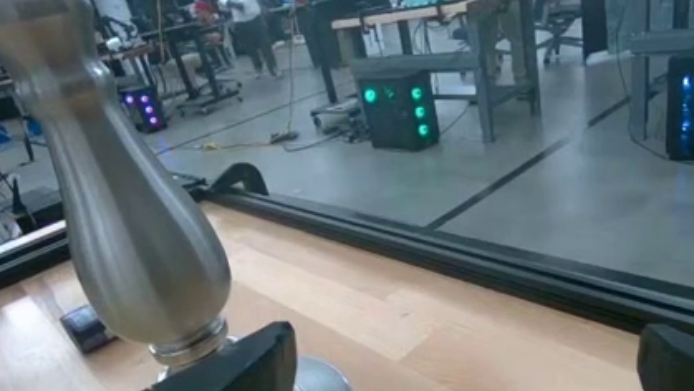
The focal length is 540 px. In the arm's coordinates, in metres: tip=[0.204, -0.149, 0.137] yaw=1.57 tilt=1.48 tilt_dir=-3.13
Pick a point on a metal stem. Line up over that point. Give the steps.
Metal stem: at (133, 224)
Going straight down, the gripper lands: below the image
Gap right in the image: about -0.121 m
Gap up in the image: about 0.106 m
Image right, in the arm's axes = (cos(yaw), sin(yaw)) = (cos(1.57), sin(1.57)) = (0.001, 1.000)
Image up, in the arm's axes = (-sin(yaw), cos(yaw)) = (-1.000, 0.001)
Move = gap right * image right + gap up * image up = -0.121 * (0.001, 1.000) + 0.106 * (-1.000, 0.001) = (-0.106, -0.121) m
Goal = tip + move = (0.204, -0.149) + (-0.106, -0.121) = (0.098, -0.270) m
Distance to move = sqrt((-0.106)^2 + (-0.121)^2) = 0.161 m
Lined up already (within 0.02 m)? 0.161 >= 0.02, so no
